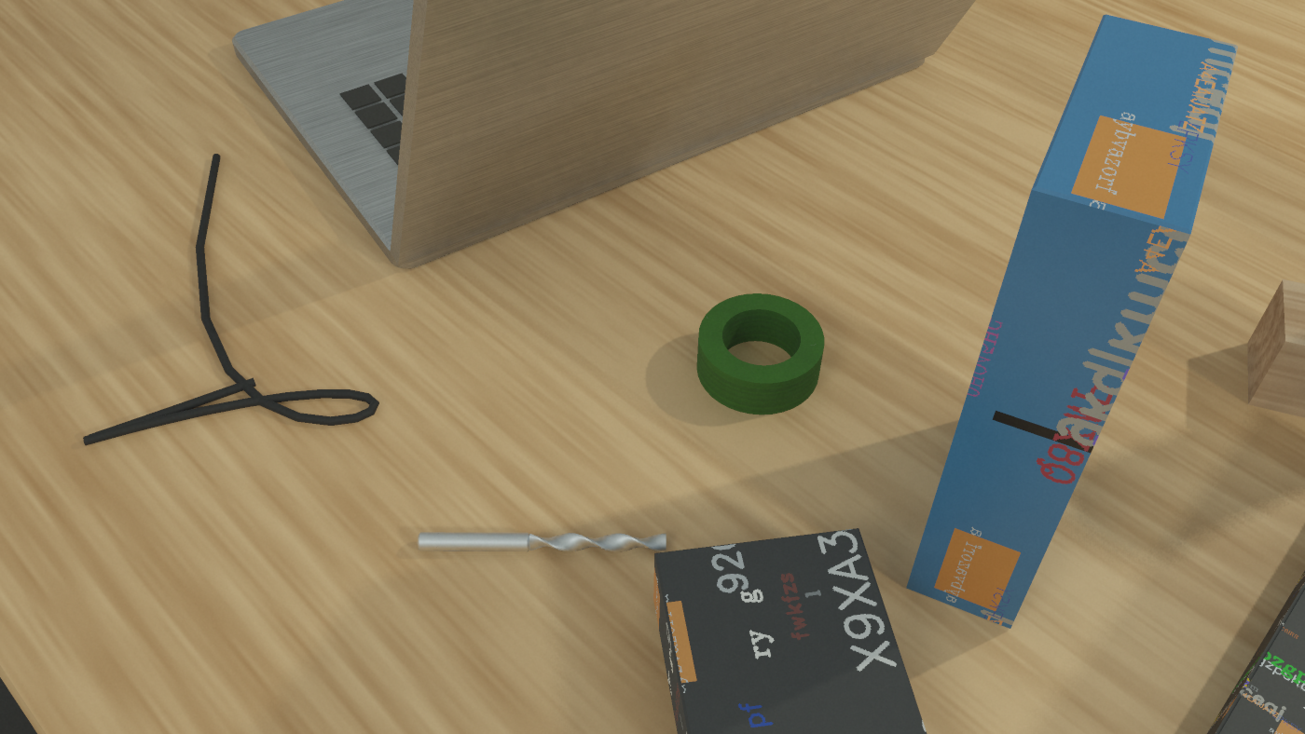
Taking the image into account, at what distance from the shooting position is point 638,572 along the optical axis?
42.2cm

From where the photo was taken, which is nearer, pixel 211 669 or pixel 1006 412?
pixel 1006 412

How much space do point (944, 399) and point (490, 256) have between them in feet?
0.695

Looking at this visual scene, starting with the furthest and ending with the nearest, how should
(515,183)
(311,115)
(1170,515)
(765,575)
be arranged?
(311,115), (515,183), (1170,515), (765,575)

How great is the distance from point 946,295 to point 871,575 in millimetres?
179

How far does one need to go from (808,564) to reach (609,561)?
7.7cm

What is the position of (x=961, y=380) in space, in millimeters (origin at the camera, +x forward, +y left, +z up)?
(487, -129, -6)

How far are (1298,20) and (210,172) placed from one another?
0.614 meters

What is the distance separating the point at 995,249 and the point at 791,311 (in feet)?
0.396

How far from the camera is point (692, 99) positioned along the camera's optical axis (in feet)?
1.720

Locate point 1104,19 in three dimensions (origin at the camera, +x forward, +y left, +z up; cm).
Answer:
(33.9, -13.1, 10.1)

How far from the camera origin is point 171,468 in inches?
17.77

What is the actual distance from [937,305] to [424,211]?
0.226 m

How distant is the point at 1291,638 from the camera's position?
1.228ft

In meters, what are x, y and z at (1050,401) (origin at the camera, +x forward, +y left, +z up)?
(0.329, -0.112, -0.010)

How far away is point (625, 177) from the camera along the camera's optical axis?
0.568 meters

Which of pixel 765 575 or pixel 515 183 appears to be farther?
pixel 515 183

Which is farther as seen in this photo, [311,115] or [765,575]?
[311,115]

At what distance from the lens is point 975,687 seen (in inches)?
15.44

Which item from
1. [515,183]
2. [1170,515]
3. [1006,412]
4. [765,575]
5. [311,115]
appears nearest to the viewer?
[1006,412]

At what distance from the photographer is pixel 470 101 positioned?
0.422m

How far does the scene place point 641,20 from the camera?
0.434m

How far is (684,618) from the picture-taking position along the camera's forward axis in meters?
0.374
